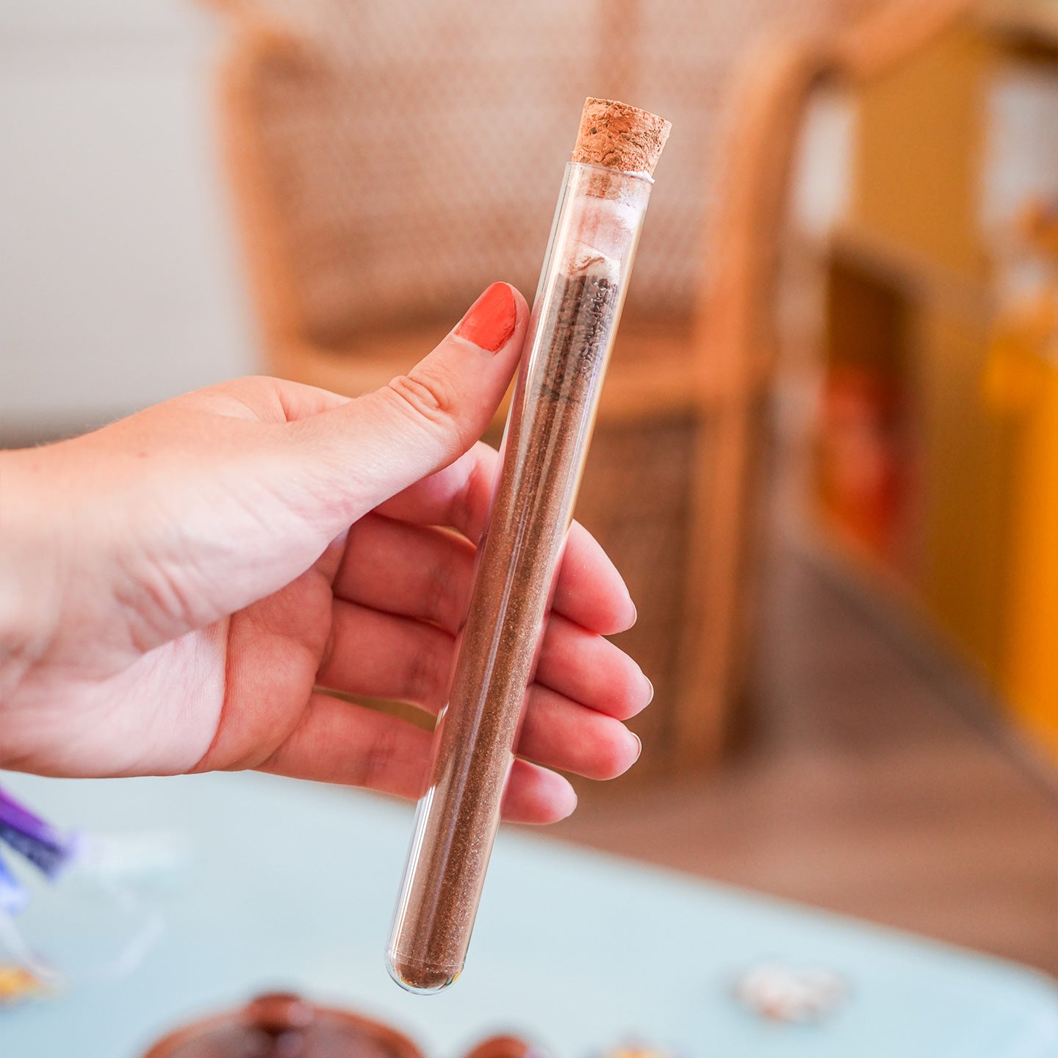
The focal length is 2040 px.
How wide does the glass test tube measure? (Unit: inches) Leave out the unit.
0.5
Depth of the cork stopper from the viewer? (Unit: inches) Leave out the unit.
13.7
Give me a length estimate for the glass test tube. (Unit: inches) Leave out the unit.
6.5
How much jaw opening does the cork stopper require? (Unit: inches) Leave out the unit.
0.6
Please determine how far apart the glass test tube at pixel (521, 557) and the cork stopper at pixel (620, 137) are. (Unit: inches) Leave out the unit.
3.0
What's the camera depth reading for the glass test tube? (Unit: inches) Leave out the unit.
14.5
